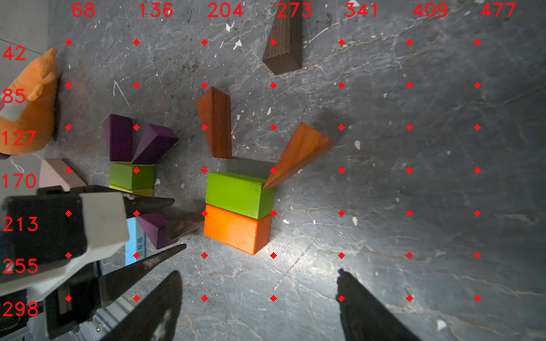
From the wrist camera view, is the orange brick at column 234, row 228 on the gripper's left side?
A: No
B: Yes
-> B
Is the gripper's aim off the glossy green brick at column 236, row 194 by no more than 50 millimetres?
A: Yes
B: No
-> A
